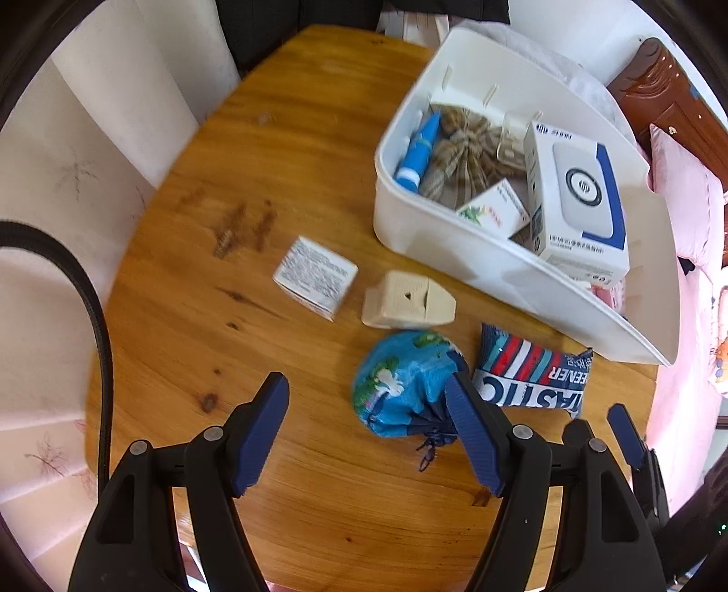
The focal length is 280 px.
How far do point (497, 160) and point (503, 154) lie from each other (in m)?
0.02

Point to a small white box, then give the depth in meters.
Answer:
(317, 276), 0.165 meters

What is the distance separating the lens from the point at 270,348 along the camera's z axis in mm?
193

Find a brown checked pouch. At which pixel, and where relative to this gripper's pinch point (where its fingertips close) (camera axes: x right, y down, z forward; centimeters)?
(463, 159), offset (8.0, -15.1, 6.2)

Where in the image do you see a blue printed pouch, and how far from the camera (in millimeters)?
(406, 382), 152 millimeters

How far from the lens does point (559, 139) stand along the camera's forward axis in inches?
5.69

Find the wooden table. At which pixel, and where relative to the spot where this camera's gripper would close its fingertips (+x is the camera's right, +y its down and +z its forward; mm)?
(255,190), offset (-92, -131, 80)

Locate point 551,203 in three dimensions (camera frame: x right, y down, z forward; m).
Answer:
(0.123, -0.066, 0.145)

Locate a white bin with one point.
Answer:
[501,267]

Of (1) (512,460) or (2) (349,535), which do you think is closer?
(1) (512,460)

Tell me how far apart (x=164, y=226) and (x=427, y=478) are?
1.021 feet

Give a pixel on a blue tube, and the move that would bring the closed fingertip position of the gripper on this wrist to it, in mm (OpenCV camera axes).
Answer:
(419, 155), offset (41, -146, 54)

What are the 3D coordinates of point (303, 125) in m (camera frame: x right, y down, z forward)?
(-0.058, -0.171, 0.224)

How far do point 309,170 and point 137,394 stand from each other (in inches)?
9.76

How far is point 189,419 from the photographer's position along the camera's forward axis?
0.585ft

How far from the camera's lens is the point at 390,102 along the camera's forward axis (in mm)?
237

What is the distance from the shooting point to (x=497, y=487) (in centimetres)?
6.1

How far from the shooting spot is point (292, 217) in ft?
0.69

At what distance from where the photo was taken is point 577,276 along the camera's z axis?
151 millimetres

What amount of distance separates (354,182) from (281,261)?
8.9 centimetres

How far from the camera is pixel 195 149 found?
0.21 m

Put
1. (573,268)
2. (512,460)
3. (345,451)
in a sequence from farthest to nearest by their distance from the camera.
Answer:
1. (345,451)
2. (573,268)
3. (512,460)
